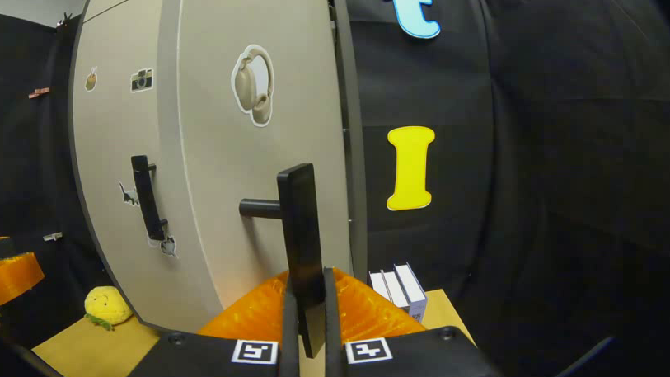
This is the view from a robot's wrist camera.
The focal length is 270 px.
estimated depth of the spot at (484,165) ... 74 cm
estimated depth of the spot at (214,114) ... 10 cm
estimated depth of the spot at (520,143) ... 65 cm
estimated depth of the spot at (99,109) ... 24 cm
estimated depth of the spot at (356,329) ... 9 cm
estimated depth of the spot at (292,303) ... 11 cm
dist the spot at (222,115) to the spot at (520,143) ... 83 cm
Distance (the spot at (356,329), the spot at (484,165)) ... 82 cm
